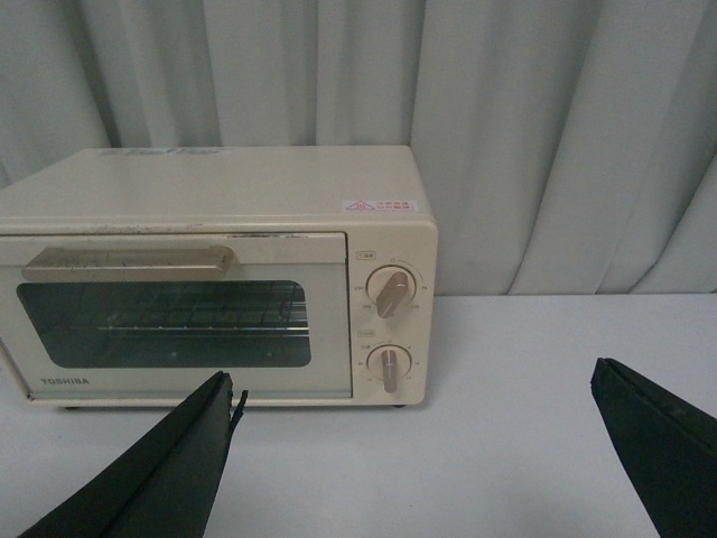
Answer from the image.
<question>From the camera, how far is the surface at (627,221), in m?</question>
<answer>About 0.510 metres</answer>
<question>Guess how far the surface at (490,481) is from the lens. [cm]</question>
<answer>About 35.5 centimetres</answer>
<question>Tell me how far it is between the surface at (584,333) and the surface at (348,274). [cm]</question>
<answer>About 34.1 centimetres</answer>
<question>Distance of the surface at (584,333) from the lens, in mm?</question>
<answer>About 515 millimetres</answer>
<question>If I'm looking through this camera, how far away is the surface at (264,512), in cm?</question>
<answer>About 33.2 centimetres</answer>
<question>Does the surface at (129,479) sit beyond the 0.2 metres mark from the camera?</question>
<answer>No</answer>
